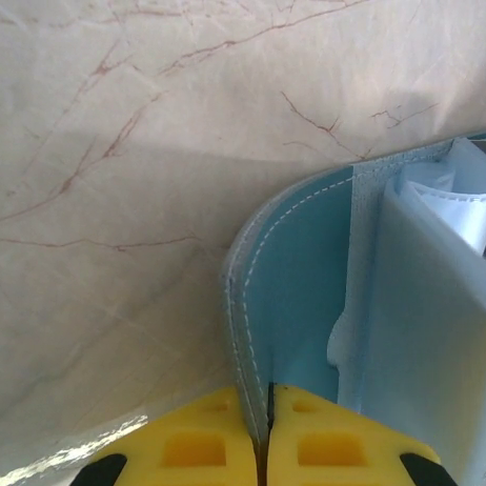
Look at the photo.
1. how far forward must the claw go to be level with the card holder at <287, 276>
1.4 cm
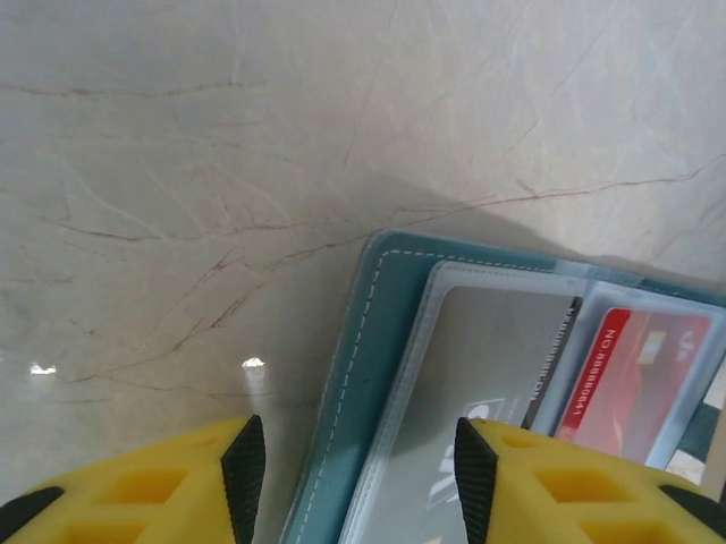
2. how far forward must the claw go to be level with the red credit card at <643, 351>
3.9 cm
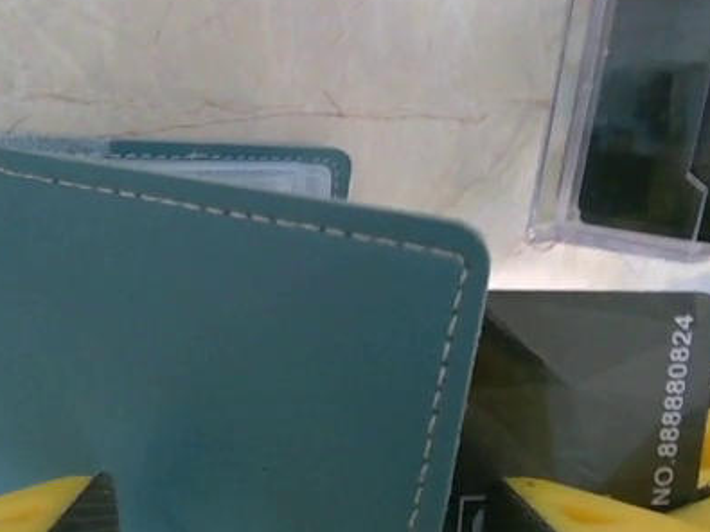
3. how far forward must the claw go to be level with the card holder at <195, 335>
0.5 cm
